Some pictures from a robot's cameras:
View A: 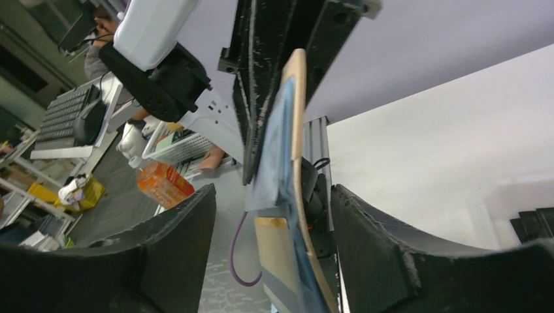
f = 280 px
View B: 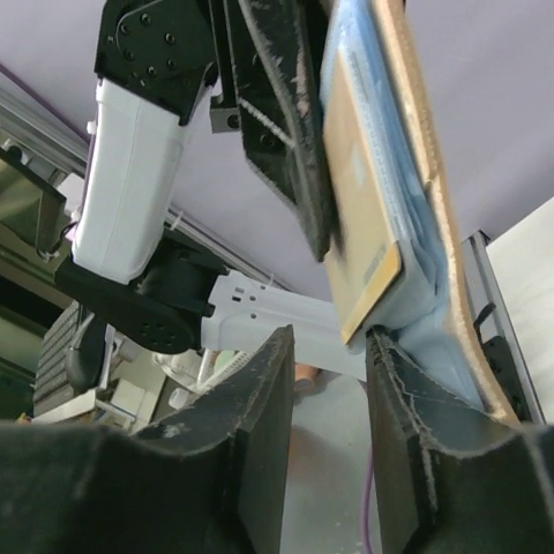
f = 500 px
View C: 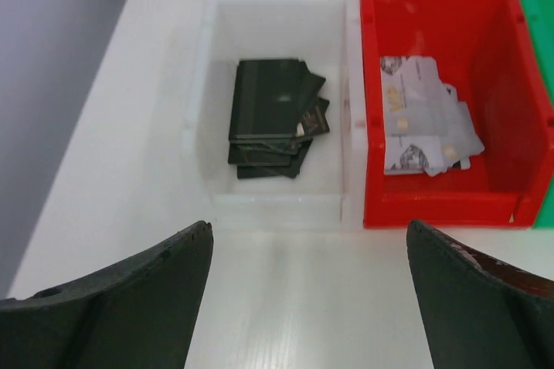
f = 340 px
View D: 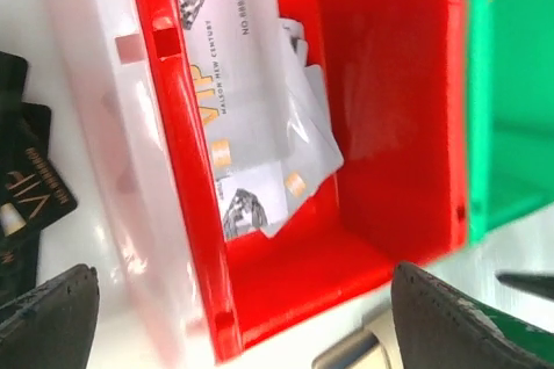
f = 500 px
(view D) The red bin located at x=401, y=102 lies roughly 0.110 metres from the fingertips.
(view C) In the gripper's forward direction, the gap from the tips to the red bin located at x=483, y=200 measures 0.056 metres.
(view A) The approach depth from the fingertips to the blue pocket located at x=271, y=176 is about 0.007 metres.
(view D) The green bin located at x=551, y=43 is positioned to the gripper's right.
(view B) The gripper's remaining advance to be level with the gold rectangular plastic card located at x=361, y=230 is 0.019 metres.
